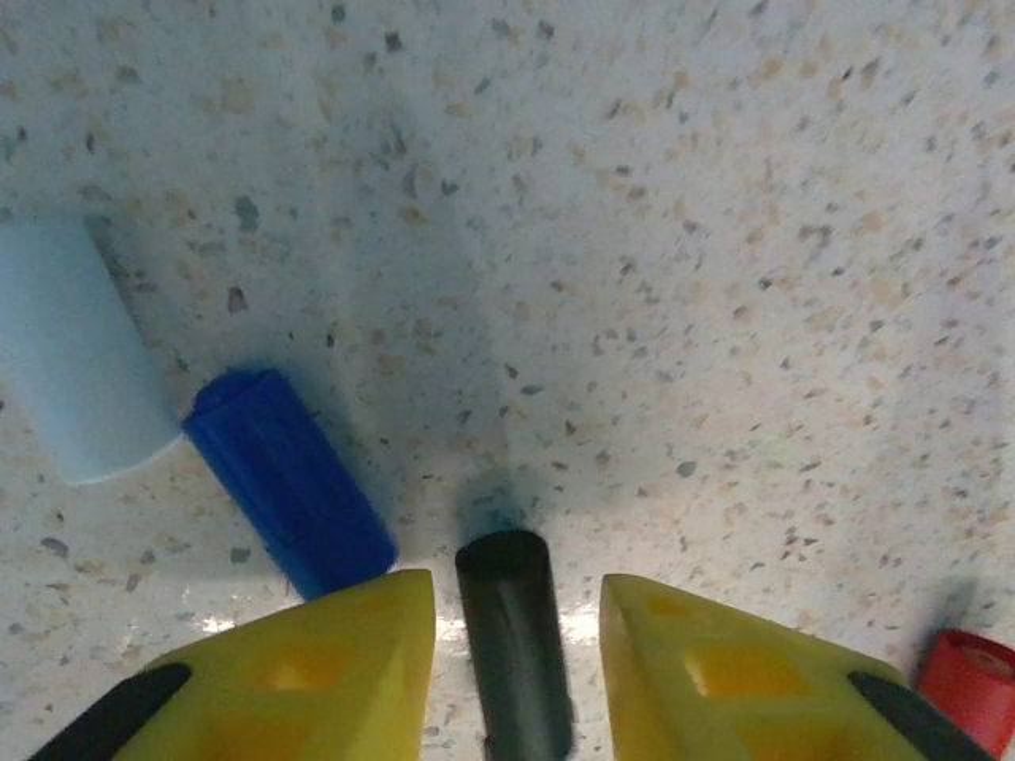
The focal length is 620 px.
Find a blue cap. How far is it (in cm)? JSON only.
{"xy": [289, 476], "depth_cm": 8.2}
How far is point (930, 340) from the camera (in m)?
0.108
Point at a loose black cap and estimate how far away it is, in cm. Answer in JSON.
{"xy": [508, 627], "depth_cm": 9.5}
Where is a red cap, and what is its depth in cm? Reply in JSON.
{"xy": [971, 685], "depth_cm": 11.7}
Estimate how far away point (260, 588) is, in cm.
9.8
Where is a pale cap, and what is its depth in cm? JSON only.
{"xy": [80, 349], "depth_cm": 7.4}
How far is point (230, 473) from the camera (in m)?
0.080
